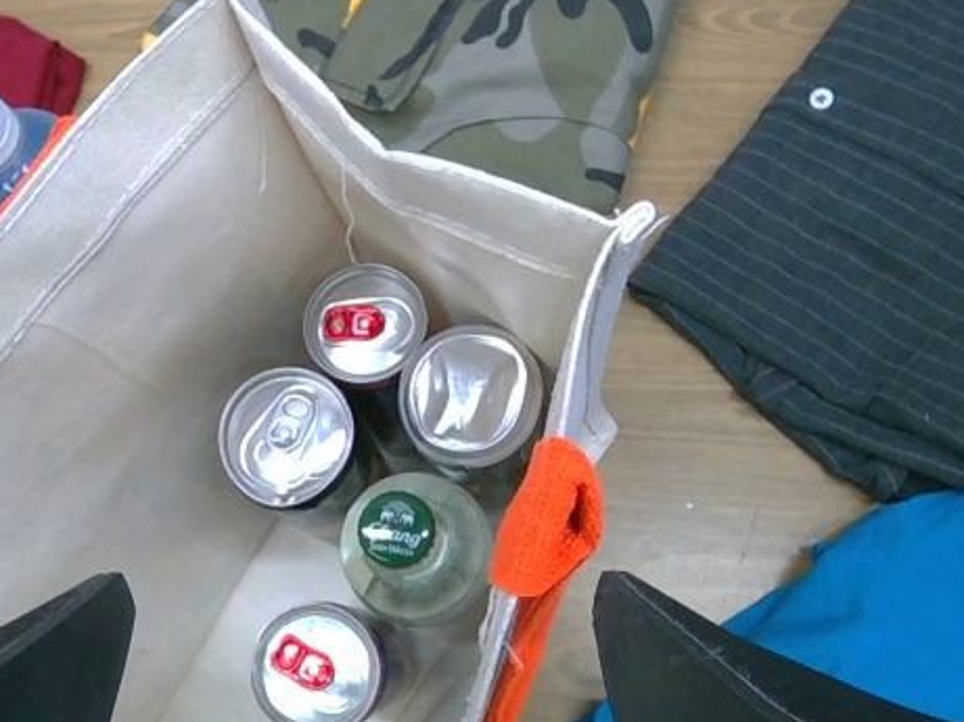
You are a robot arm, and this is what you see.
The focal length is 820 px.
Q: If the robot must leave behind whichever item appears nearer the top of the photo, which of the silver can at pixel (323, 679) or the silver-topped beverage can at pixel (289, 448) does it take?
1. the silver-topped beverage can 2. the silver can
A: 2
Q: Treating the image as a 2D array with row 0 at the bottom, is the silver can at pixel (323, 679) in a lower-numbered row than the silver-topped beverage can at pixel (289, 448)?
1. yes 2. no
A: 1
